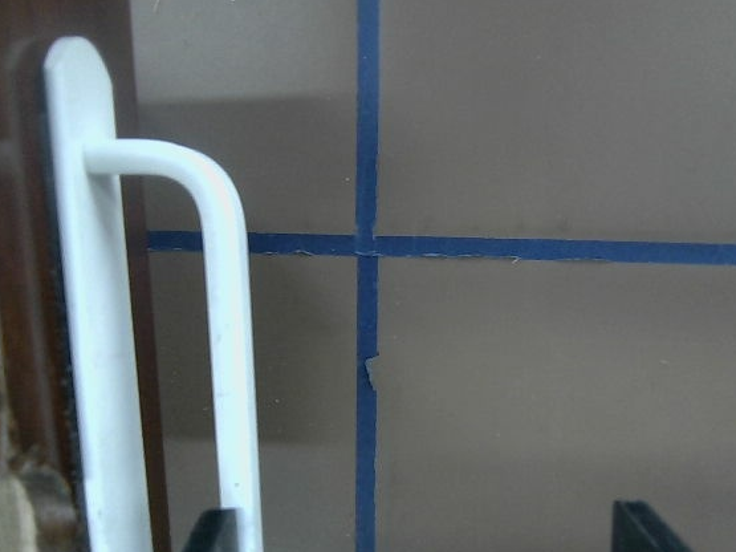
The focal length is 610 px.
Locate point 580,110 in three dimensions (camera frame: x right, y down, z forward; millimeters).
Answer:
(97, -75, 279)

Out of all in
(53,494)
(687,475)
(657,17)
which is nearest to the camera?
(53,494)

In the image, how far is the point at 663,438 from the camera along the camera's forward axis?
295mm

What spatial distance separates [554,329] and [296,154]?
0.15 meters

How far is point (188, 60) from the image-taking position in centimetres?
28.5

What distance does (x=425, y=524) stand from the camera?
0.31 metres

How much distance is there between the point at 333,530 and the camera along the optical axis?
30.9cm

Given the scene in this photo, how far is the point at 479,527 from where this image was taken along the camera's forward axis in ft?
1.00

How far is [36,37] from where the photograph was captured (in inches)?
5.29

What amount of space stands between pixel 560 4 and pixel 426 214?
0.361ft

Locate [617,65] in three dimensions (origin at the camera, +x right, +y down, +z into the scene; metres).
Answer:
(0.113, -0.095, 0.276)

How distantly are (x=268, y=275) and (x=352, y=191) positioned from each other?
5.7 cm

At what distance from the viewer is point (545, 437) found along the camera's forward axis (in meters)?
0.30

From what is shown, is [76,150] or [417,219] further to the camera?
[417,219]

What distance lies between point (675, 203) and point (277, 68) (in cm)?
19.4

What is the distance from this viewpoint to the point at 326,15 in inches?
11.01

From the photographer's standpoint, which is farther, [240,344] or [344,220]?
[344,220]

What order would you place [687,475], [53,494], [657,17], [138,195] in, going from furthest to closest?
[687,475], [657,17], [138,195], [53,494]

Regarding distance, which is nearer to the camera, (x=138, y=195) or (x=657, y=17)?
(x=138, y=195)

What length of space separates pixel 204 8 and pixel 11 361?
209 millimetres

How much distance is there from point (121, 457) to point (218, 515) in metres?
0.03

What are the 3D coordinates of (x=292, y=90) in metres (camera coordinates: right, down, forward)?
(-0.035, -0.085, 0.284)

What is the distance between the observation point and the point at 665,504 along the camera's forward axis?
29.9cm
